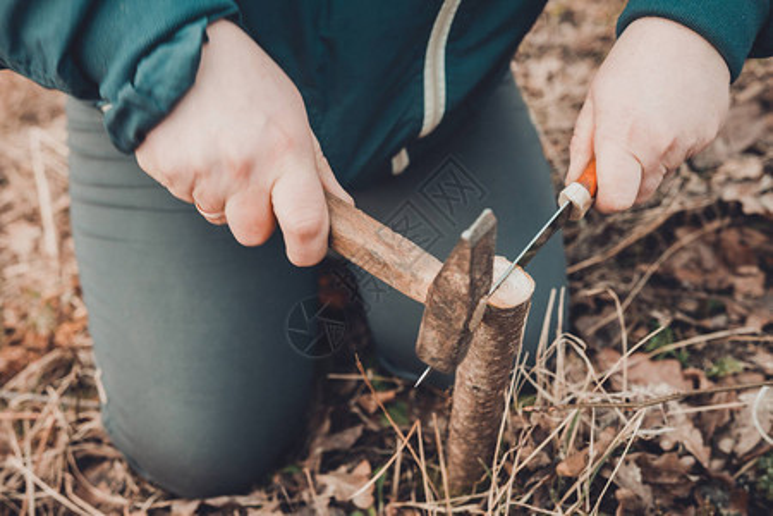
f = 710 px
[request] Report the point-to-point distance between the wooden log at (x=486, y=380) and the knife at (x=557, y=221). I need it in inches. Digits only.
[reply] 4.8
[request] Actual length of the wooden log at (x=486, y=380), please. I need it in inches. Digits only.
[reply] 6.5
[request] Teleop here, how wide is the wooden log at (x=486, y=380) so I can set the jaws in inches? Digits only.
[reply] 1.4
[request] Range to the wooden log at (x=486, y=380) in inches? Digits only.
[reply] 19.5
